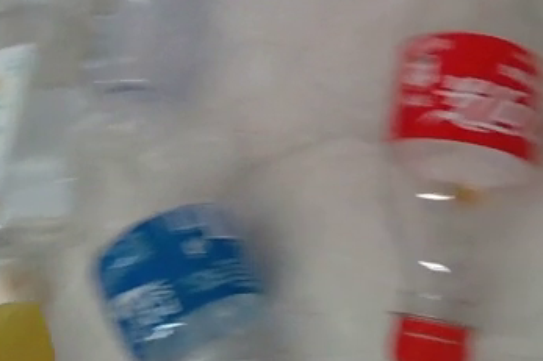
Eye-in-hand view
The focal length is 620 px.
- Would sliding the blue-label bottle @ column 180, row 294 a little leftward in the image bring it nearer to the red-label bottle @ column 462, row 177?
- No
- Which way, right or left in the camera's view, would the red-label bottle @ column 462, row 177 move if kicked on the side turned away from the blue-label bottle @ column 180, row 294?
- Left
